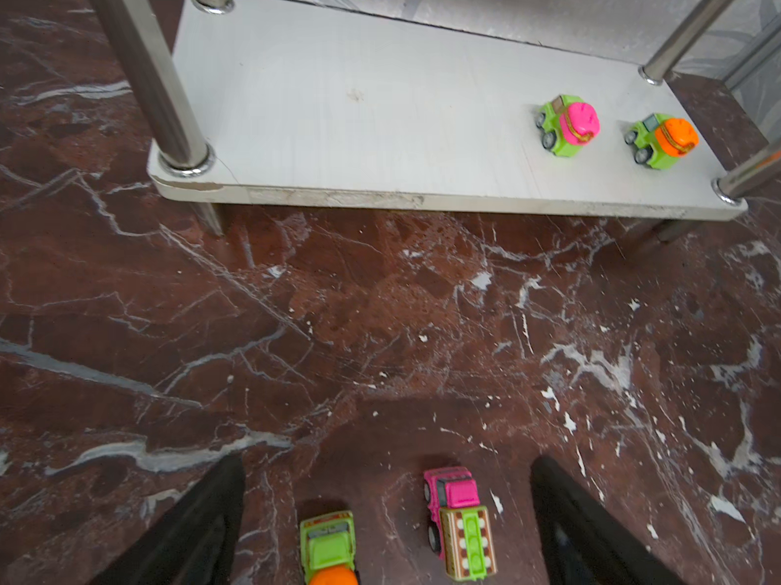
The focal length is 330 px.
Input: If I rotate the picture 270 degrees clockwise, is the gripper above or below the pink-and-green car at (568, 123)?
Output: below
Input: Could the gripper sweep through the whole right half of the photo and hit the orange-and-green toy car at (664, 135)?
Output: yes
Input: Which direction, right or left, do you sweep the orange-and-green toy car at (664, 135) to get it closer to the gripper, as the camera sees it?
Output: left
